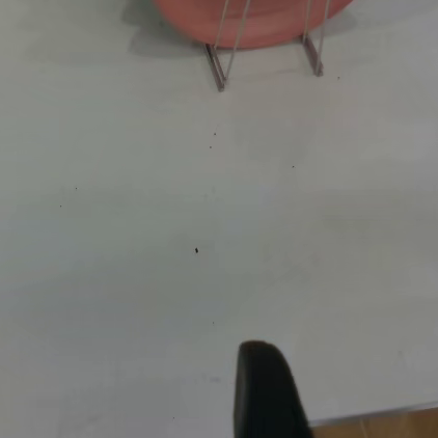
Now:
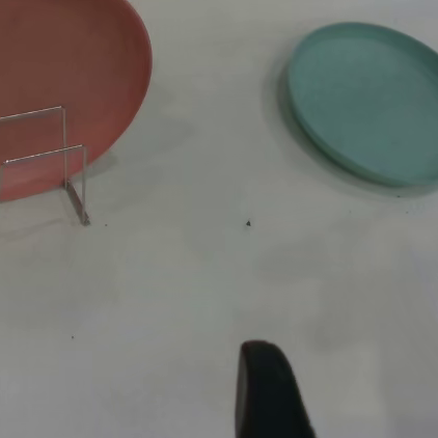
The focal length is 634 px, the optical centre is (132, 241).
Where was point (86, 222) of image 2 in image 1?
[320, 73]
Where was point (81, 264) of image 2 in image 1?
[309, 108]
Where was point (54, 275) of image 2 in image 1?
[282, 115]
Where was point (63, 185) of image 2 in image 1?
[301, 40]
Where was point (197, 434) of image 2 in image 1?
[406, 265]
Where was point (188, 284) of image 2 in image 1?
[416, 137]
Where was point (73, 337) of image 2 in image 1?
[293, 167]
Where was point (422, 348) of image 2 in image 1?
out of view
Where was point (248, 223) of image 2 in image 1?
out of view
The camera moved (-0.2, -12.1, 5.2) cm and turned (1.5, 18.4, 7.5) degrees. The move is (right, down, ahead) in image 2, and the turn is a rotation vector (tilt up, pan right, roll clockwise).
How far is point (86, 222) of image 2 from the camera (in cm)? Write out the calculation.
Match in image 1: (320, 73)
Lens distortion: small
Without the rotation = (320, 73) rotated by (-1.5, -18.4, -7.5) degrees = (90, 87)
Disparity in y = 87 - 222 = -135 px
Pixels from centre = 87 - 241 = -154 px
Depth = (focal length * move down - pixels from centre * move ahead) / disparity = (634 * (-12.1) - (-154) * 5.2) / (-135) = (-7671.4 - (-800.8)) / (-135) = -6870.6 / (-135) = 50.9 cm
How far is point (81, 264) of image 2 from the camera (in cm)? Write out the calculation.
Match in image 1: (309, 108)
Lens distortion: small
Without the rotation = (309, 108) rotated by (-1.5, -18.4, -7.5) degrees = (84, 121)
Disparity in y = 121 - 264 = -143 px
Pixels from centre = 121 - 241 = -120 px
Depth = (focal length * move down - pixels from centre * move ahead) / disparity = (634 * (-12.1) - (-120) * 5.2) / (-143) = (-7671.4 - (-624)) / (-143) = -7047.4 / (-143) = 49.3 cm
